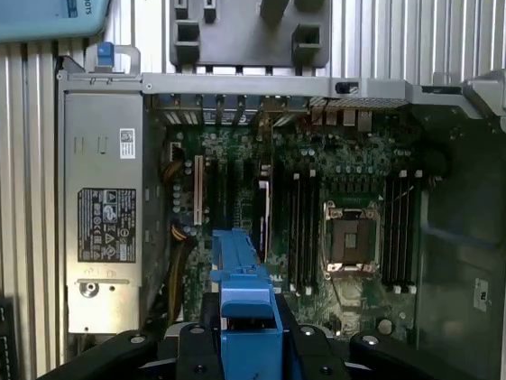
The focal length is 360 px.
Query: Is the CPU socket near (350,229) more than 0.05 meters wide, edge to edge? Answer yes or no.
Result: yes
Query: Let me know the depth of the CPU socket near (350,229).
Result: 45.7 centimeters
